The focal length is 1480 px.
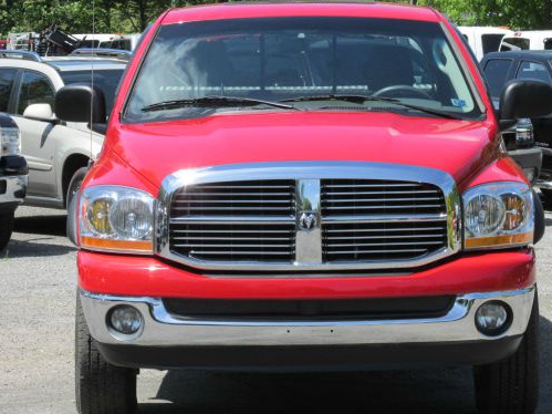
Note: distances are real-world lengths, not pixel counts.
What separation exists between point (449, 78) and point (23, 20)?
45.4 metres

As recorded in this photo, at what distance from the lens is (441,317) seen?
5.69m

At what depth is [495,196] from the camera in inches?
231

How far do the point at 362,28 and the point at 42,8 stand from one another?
146 ft

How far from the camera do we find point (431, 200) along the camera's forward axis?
5.75m

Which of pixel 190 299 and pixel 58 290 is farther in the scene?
pixel 58 290

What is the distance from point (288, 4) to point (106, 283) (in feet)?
7.18

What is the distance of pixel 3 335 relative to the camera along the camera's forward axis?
8.87m

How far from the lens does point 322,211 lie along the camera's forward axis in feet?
18.7

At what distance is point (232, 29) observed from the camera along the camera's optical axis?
23.5 feet

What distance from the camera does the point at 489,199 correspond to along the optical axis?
5833mm

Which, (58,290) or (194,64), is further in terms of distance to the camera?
(58,290)

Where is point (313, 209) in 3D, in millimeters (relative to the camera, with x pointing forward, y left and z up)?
(5682, -144, -11)

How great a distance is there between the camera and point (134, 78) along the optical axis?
6.98 m

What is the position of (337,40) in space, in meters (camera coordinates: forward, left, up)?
(7.06, -0.30, 0.79)

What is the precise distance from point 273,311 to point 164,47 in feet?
6.41

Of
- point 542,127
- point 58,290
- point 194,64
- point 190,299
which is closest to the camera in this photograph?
point 190,299

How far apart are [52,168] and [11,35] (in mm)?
29338

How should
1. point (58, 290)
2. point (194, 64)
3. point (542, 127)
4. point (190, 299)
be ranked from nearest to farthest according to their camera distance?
point (190, 299), point (194, 64), point (58, 290), point (542, 127)

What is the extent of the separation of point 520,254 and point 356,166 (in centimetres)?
76

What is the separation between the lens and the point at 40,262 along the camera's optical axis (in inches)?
501

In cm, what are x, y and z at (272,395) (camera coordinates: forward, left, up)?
(701, 2, -89)

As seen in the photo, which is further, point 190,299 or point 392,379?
point 392,379
